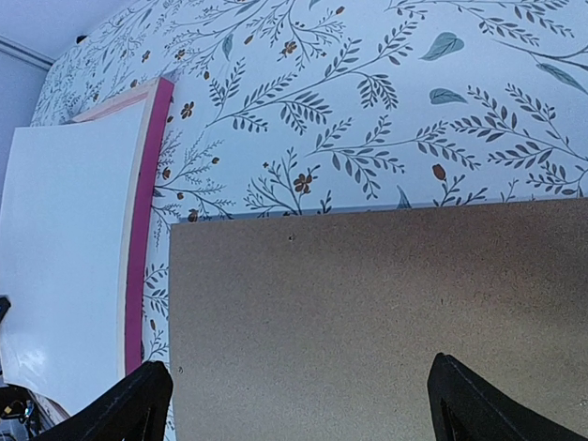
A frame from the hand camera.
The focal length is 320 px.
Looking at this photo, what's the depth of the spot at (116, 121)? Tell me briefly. The camera sees the spot at (116, 121) at a depth of 31.9 cm.
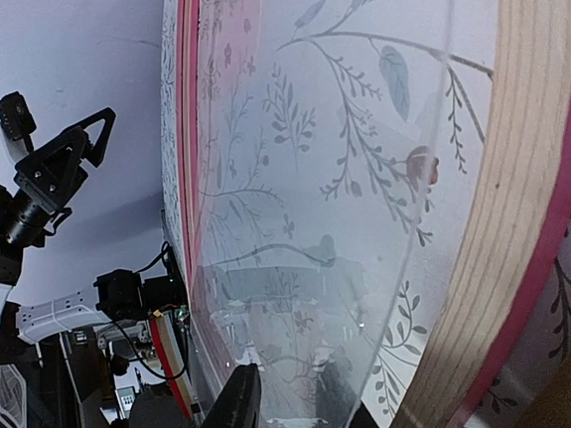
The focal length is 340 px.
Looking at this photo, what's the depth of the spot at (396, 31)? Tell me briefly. The camera sees the spot at (396, 31) at a depth of 8.4 cm.
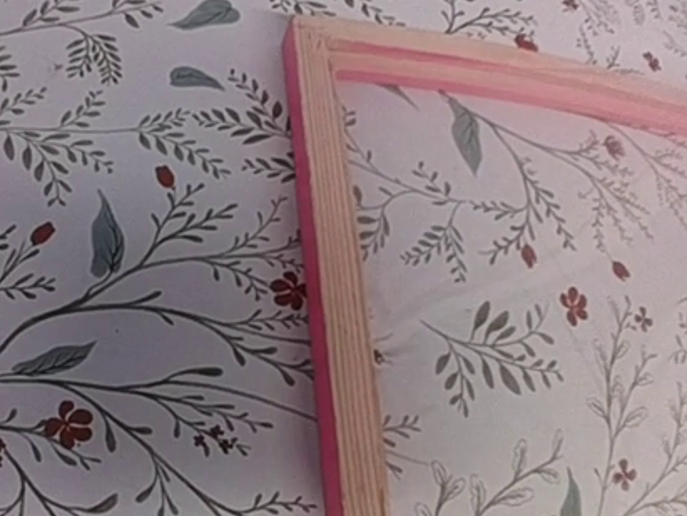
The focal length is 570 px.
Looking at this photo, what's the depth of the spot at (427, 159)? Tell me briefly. The camera sees the spot at (427, 159) at a depth of 24.3 cm.
